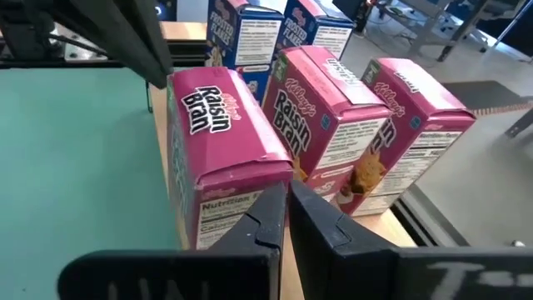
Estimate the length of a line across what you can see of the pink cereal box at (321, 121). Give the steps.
Actual size ≈ 8.1 cm
Endpoints: (270, 80), (362, 153)
Apparent size = √((362 − 270)² + (153 − 80)²) = 117 px
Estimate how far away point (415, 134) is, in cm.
17.1
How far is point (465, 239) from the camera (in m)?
1.39
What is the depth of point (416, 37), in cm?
281.3
